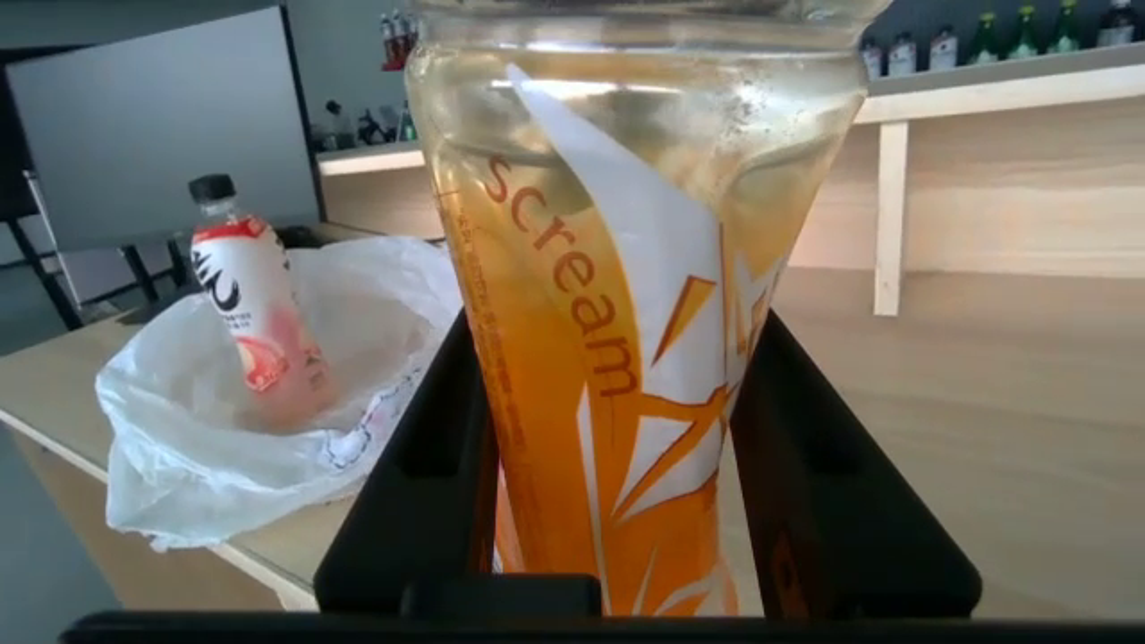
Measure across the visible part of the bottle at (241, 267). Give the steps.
Real size ≈ 21.3 cm
Edge pixels: (201, 177), (310, 418)
Size in pixels = √((310 − 201)² + (418 − 177)²) = 265 px
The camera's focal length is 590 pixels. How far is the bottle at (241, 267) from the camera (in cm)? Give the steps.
Distance = focal length × real size / size in pixels = 590 × 21.3 / 265 = 47.4 cm
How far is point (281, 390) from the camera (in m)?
0.494
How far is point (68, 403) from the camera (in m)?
0.705
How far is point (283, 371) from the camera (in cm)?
49.0
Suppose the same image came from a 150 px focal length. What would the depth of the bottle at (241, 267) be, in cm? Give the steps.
Distance = focal length × real size / size in pixels = 150 × 21.3 / 265 = 12.1 cm
